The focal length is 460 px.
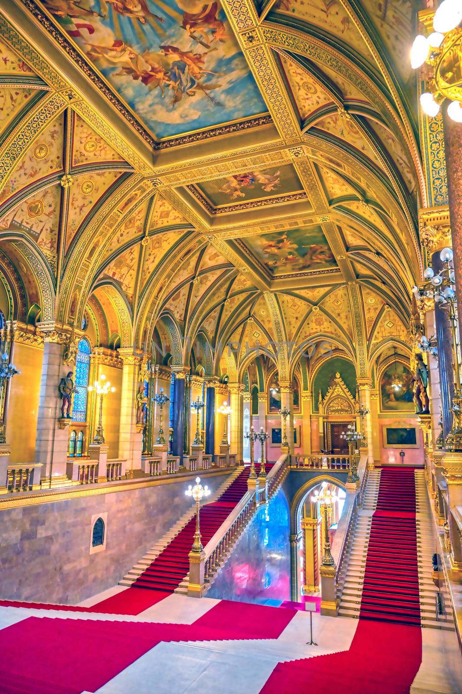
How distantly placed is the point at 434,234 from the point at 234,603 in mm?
10901

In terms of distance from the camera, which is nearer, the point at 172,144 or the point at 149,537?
the point at 172,144

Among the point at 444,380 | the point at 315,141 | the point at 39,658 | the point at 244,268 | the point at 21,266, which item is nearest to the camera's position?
the point at 39,658

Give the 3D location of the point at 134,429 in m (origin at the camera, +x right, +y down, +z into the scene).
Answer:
(-3.45, 2.94, 16.41)

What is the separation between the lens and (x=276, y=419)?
3133cm

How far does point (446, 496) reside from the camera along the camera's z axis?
812 centimetres

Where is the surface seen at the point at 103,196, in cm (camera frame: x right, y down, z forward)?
(-363, -429, 1307)

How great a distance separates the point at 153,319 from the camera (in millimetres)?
17625

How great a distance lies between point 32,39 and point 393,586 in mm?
15186

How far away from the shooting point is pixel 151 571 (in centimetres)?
1456

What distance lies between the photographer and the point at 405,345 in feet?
72.8

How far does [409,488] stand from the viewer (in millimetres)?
18547

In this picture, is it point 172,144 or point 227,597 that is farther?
point 227,597

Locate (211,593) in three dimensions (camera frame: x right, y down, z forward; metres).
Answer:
(-0.58, 7.22, 13.42)

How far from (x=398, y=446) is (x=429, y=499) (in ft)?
32.5

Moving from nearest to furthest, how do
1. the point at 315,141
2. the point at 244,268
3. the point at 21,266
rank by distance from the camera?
the point at 315,141 → the point at 21,266 → the point at 244,268

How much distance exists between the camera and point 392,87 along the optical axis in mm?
7254

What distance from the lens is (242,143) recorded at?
11.6m

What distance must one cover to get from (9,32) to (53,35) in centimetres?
80

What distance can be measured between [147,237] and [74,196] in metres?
3.15

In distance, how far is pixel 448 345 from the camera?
7586mm

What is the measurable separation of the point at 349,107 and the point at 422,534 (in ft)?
41.6

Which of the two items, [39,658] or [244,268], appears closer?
[39,658]
